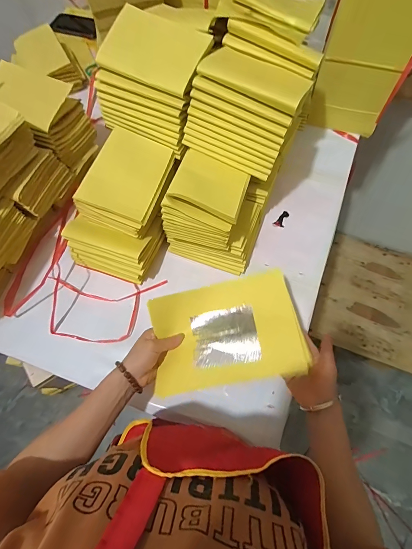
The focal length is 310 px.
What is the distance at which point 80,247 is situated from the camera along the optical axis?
23.70 inches

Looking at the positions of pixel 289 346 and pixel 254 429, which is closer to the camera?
pixel 289 346

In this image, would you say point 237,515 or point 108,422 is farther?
point 108,422

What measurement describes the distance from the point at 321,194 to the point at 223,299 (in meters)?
0.355

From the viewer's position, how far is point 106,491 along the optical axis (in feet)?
0.797

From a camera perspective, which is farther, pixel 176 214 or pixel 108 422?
pixel 176 214

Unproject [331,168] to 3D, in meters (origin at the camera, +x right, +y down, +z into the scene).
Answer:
(0.329, -0.278, 0.803)

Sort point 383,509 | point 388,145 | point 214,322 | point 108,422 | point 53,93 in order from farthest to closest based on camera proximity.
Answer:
point 383,509 → point 388,145 → point 53,93 → point 214,322 → point 108,422

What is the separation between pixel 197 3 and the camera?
70.5cm

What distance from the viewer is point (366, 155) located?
1.170 meters

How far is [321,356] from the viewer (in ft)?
1.489

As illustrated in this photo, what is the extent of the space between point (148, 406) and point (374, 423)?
120.9cm

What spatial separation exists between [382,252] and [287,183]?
3.551ft

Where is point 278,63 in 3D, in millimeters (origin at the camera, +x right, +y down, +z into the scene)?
(121, -353, 511)

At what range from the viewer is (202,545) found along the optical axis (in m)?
0.207

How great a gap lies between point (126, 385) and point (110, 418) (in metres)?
0.049

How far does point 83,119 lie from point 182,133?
0.272 meters

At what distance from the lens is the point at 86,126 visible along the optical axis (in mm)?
672

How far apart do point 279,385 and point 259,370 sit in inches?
3.81

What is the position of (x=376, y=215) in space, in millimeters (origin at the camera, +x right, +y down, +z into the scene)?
(720, -248, 1288)

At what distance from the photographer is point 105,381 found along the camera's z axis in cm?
43.8

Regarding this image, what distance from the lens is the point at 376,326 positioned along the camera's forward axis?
137.8 cm

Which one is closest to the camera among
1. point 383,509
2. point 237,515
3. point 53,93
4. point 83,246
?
point 237,515
